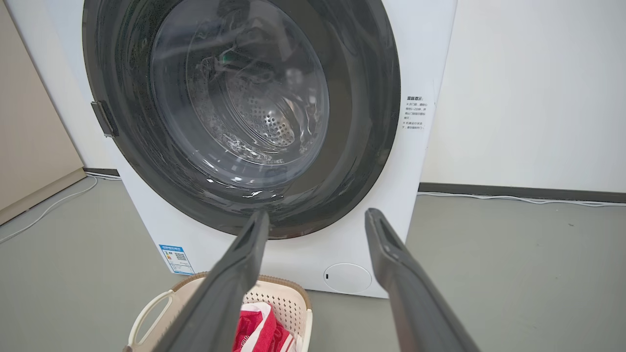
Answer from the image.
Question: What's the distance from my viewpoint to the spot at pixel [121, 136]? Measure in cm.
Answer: 44 cm.

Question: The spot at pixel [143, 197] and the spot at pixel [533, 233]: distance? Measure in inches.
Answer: 41 in.

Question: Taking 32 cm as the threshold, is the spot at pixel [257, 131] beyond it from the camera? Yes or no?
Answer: Yes.

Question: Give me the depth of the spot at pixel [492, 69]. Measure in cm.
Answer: 70 cm.

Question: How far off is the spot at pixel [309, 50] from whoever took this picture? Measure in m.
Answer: 0.33 m.

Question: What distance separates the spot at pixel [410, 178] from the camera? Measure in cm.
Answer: 40 cm.

